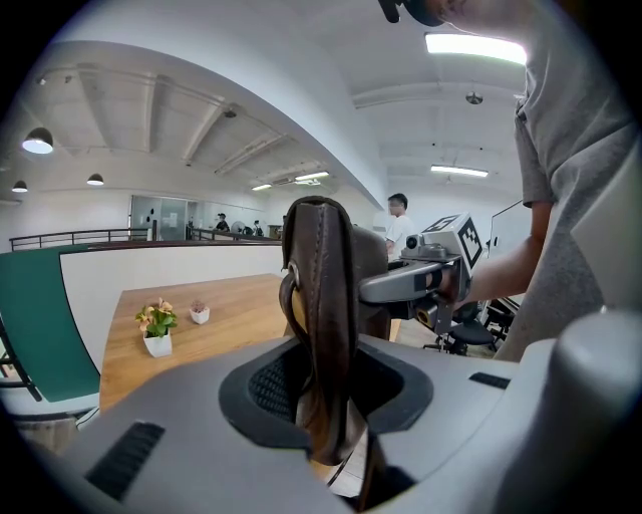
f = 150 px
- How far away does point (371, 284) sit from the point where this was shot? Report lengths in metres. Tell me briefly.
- 0.141 metres.
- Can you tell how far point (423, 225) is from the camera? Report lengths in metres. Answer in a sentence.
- Point (423, 225) sits about 3.617 metres away.
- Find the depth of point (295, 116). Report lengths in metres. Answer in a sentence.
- I'd say 1.134 metres.
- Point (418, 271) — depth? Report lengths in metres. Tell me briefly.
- Roughly 0.139 metres.
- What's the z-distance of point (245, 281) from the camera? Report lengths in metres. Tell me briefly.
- Around 0.936 metres.
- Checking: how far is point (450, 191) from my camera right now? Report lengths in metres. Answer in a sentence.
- I'd estimate 3.166 metres.
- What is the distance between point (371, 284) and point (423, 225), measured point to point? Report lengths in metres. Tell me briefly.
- 4.516 metres
